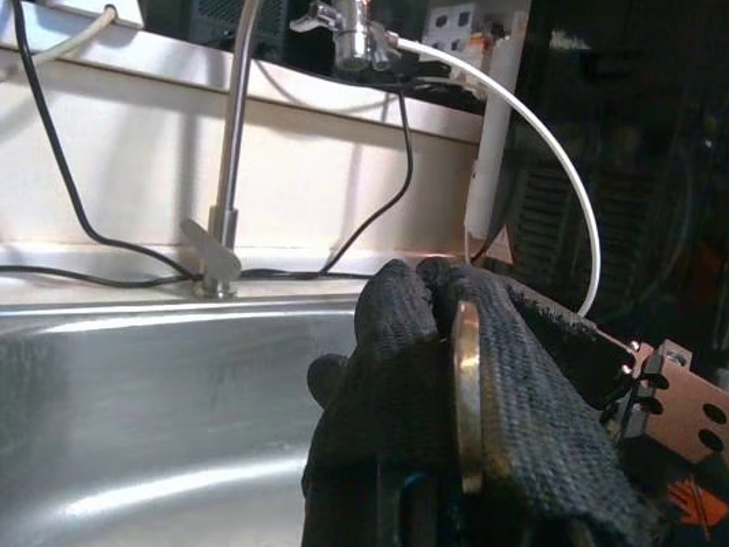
Input: Quick one: depth of the surface at (707,263)? (in millimeters) No need to be exact.
Output: 458 millimetres
Input: How far is it from the surface at (112,327) over to the surface at (707,263)? (in millimeters) No need to be exact.
Output: 506 millimetres
Input: From where the camera is, is the surface at (112,327) the more distant one compared to the surface at (516,45)? Answer yes or no.
Output: no
